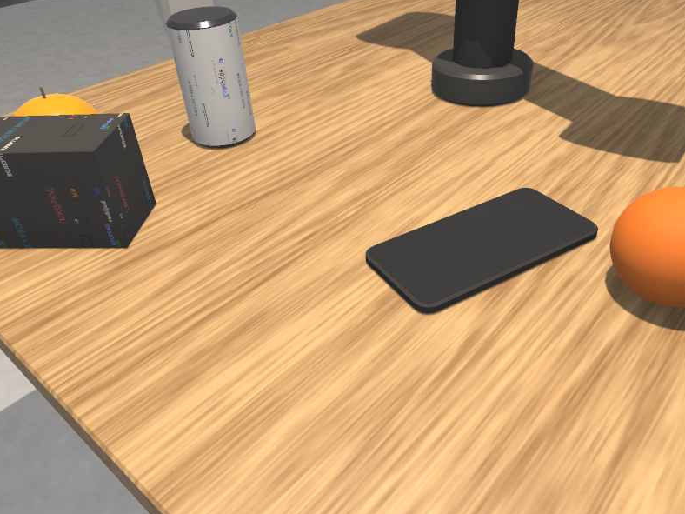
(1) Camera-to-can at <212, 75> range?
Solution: About 53.4 centimetres from the camera.
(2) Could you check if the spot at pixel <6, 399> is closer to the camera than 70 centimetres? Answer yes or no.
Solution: No
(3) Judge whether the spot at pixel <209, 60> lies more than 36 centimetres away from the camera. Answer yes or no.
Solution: Yes
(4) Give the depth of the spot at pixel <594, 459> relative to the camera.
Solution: 27.6 centimetres from the camera.
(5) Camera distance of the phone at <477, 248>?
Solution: 40.5 centimetres, roughly.
